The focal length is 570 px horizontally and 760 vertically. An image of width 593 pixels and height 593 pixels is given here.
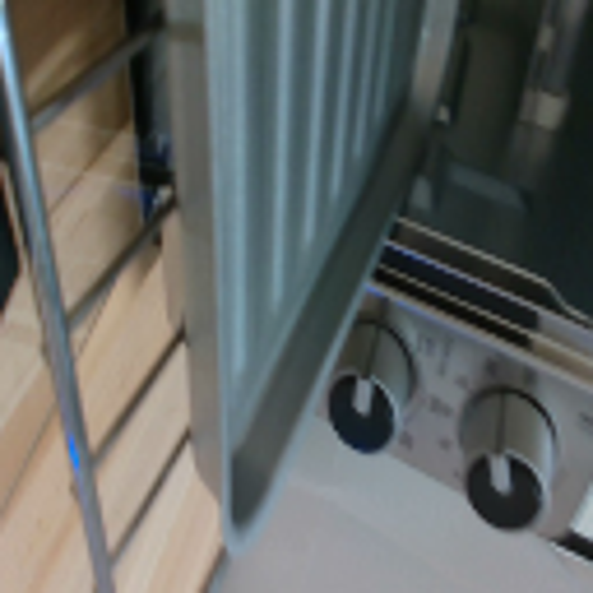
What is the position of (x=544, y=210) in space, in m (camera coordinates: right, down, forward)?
(0.108, -0.028, 0.253)

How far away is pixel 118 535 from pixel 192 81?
28.4 centimetres

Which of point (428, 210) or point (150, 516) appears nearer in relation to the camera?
point (428, 210)

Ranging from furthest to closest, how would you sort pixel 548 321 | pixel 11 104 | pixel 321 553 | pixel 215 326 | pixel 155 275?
pixel 321 553 > pixel 155 275 > pixel 548 321 > pixel 215 326 > pixel 11 104

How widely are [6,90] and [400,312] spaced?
18.9cm

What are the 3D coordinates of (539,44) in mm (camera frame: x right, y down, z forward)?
(117, -91, 278)

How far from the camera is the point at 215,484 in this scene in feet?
0.425

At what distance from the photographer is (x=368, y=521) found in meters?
0.646

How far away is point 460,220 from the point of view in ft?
0.808

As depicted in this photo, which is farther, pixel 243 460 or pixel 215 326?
pixel 243 460

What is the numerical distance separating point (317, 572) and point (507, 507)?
1.330 feet

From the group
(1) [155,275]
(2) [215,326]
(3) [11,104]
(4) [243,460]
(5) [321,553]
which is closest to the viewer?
(3) [11,104]

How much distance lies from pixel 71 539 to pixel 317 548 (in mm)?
379

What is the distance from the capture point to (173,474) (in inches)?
15.48

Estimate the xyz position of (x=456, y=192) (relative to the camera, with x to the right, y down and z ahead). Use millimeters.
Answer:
(71, -34, 255)

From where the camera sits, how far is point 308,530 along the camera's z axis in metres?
0.623

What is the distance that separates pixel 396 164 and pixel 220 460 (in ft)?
0.504

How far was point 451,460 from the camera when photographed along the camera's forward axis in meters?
0.259

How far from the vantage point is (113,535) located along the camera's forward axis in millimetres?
320

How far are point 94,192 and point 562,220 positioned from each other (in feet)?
0.658

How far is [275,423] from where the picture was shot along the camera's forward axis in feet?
0.545

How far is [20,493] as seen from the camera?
0.231 metres

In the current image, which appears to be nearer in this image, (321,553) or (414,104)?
(414,104)
